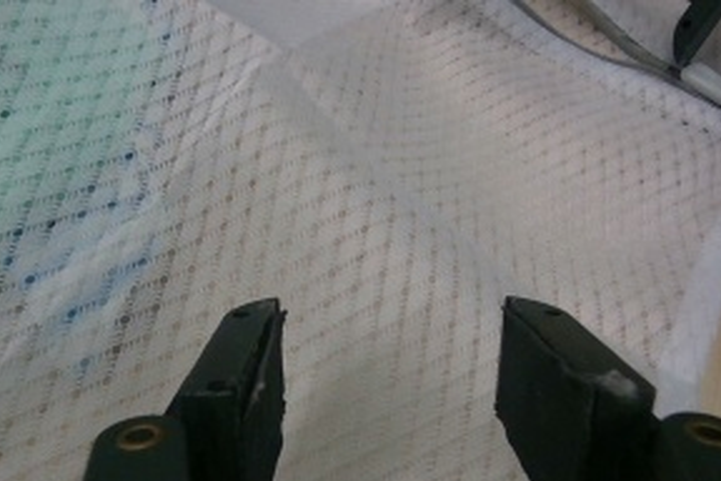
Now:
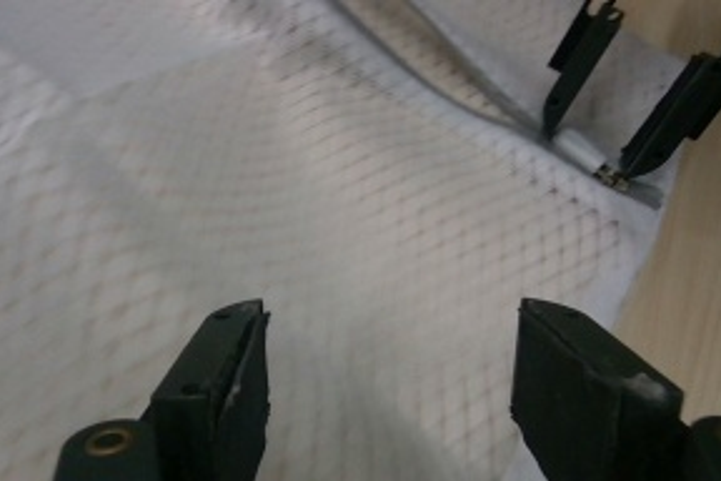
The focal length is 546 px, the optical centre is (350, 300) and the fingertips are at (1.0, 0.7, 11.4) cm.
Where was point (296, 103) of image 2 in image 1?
[439, 54]
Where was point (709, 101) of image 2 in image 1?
out of view
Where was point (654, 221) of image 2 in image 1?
out of view
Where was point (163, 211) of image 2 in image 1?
[355, 143]
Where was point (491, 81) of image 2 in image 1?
[618, 26]
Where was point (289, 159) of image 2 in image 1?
[440, 101]
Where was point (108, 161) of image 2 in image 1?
[311, 100]
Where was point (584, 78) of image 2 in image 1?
[720, 9]
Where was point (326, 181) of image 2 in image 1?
[476, 119]
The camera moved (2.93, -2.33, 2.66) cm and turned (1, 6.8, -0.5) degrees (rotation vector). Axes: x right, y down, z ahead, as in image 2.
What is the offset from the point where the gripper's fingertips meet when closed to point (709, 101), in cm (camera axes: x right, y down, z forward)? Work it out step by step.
Same point in image 1: out of view, so can't triangulate
Depth by eye ≈ 16.7 cm
Right of the camera ≈ 11.1 cm
Down from the camera ≈ -6.2 cm
From the fingertips = (right, down, depth) - fingertips = (11.1, -6.2, 16.7) - (1.0, 0.7, 11.4) = (10.1, -6.9, 5.3) cm
Between the fingers? no
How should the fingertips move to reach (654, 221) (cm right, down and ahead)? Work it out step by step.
Same point in image 1: out of view, so can't triangulate
Depth by eye ≈ 18.8 cm
Right of the camera ≈ 10.6 cm
Down from the camera ≈ -2.8 cm
From the fingertips = (right, down, depth) - fingertips = (10.6, -2.8, 18.8) - (1.0, 0.7, 11.4) = (9.6, -3.5, 7.4) cm
Between the fingers? no
